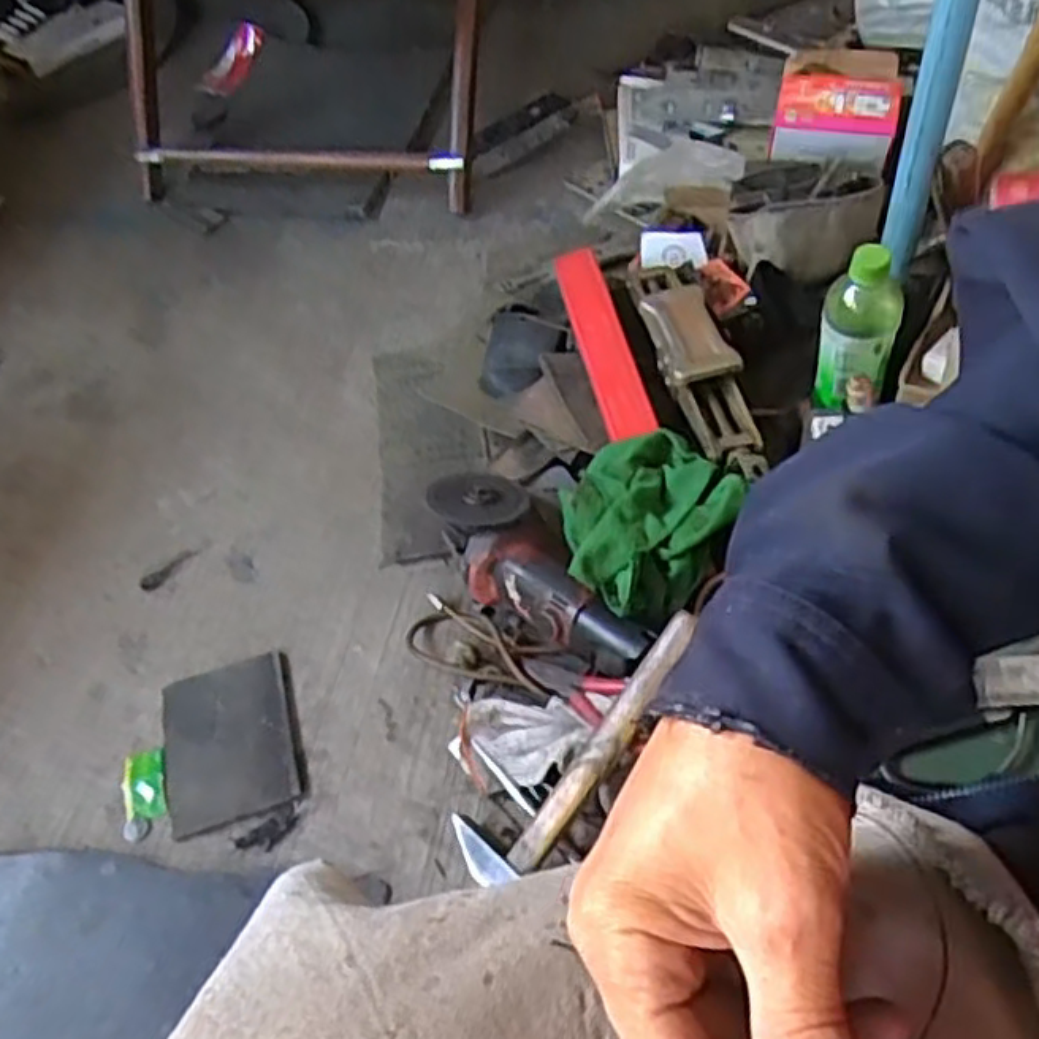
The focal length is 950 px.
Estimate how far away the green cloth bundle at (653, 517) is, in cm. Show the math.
Endpoints: (720, 464), (606, 605)
True size ≈ 15.7 cm
Size in pixels = √((720 - 606)² + (605 - 464)²) = 181 px
Depth = focal length × true size / size in pixels = 950 × 15.7 / 181 = 82.4 cm
